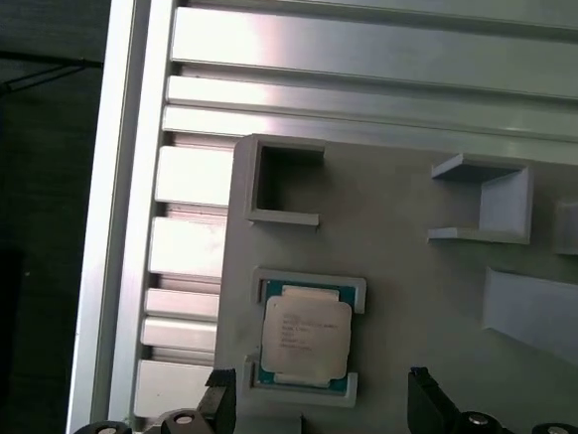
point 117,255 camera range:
9 inches
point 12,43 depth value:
44 inches
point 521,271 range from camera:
8 inches
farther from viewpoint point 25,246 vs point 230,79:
Point 25,246
